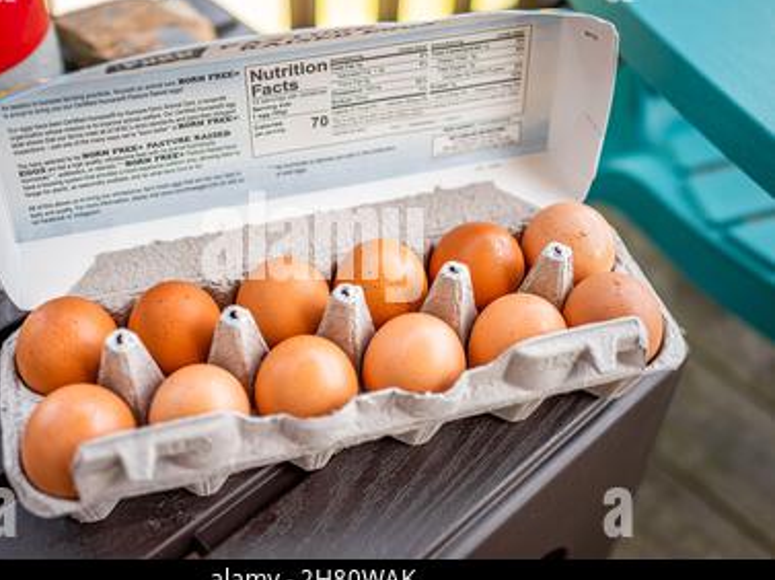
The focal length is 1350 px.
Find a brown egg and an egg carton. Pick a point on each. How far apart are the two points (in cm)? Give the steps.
Brown egg: pixel (68, 432), depth ≈ 54.0 cm
Egg carton: pixel (346, 325), depth ≈ 58.5 cm
Difference across the image ≈ 11.9 cm
Depth difference = 58.5 - 54.0 = 4.5 cm
Straight-line distance = sqrt(difference across the image^2 + depth difference^2) = sqrt(11.9^2 + 4.5^2) = 12.7 cm
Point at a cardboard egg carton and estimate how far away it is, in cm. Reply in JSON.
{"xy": [315, 167], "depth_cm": 65.6}
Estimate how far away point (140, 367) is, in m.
0.567
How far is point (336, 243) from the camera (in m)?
0.643
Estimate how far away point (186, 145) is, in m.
0.627
